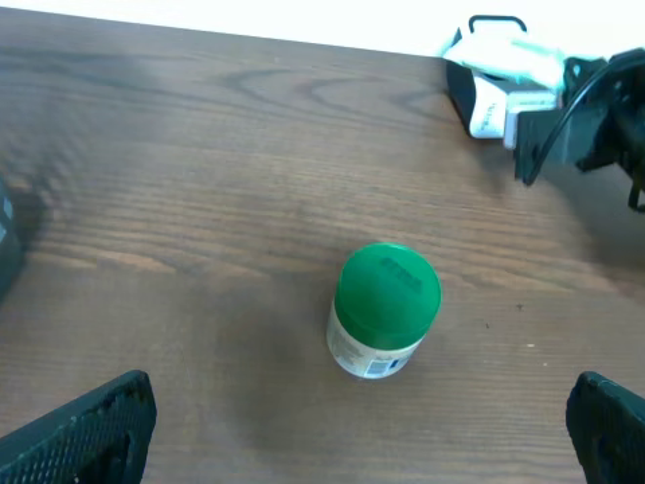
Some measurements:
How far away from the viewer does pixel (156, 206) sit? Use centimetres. roughly 39.8 centimetres
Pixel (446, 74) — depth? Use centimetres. roughly 54.3 centimetres
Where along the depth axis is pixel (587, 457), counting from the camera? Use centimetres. roughly 8.4 centimetres
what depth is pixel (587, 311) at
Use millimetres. roughly 366 millimetres
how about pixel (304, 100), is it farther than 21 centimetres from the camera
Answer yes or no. yes
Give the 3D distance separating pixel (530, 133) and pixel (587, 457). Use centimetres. roughly 31.9 centimetres
